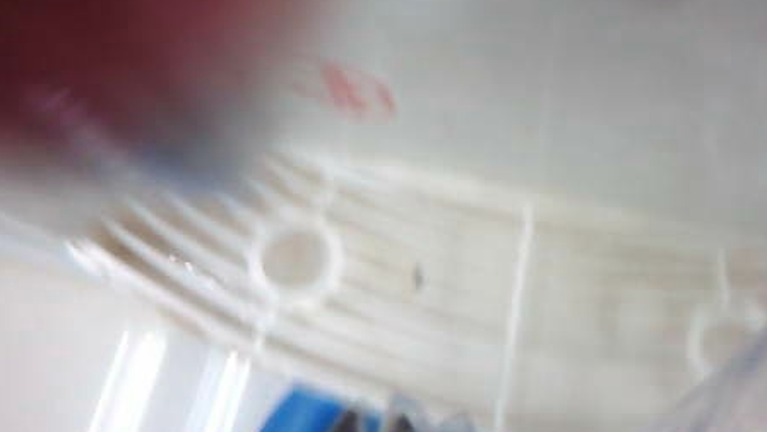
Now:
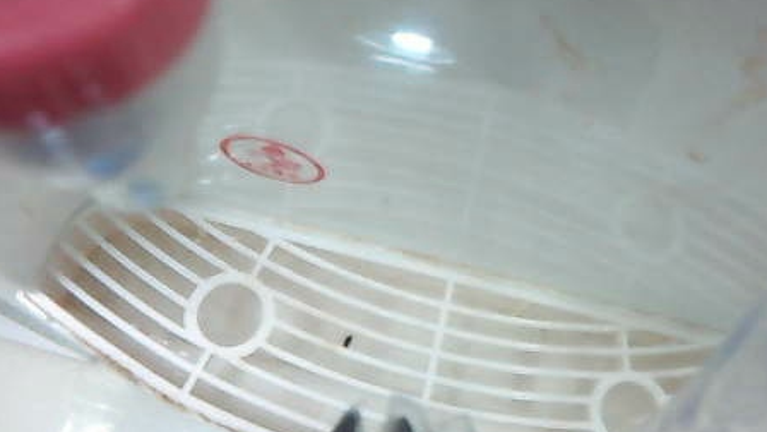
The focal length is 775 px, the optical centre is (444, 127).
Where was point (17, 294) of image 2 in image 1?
[65, 244]
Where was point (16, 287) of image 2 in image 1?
[62, 237]
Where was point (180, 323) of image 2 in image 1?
[243, 266]
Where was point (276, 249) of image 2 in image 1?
[340, 184]
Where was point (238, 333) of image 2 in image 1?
[306, 275]
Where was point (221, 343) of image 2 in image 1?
[289, 287]
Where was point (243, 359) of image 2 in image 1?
[313, 302]
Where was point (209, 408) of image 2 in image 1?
[282, 355]
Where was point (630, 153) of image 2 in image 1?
out of view
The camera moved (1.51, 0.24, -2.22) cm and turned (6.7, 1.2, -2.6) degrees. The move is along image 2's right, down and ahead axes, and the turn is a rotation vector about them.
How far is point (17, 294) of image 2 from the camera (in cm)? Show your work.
Same point in image 1: (65, 244)
Lens distortion: small
With the camera's turn undone = (65, 244) rotated by (-6.7, -1.2, 2.6) degrees = (28, 322)
Shift in y = 322 - 294 = 28 px
Pixels from centre = 322 - 127 = 195 px
Depth = (focal length * move down - pixels from centre * move ahead) / shift = (775 * 0.24 - 195 * (-2.22)) / 28 = (186 - (-432.9)) / 28 = 618.9 / 28 = 22.1 cm
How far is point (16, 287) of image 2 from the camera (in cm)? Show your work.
Same point in image 1: (62, 237)
Lens distortion: small
With the camera's turn undone = (62, 237) rotated by (-6.7, -1.2, 2.6) degrees = (26, 315)
Shift in y = 315 - 287 = 28 px
Pixels from centre = 315 - 127 = 188 px
Depth = (focal length * move down - pixels from centre * move ahead) / shift = (775 * 0.24 - 188 * (-2.22)) / 28 = (186 - (-417.36)) / 28 = 603.36 / 28 = 21.5 cm
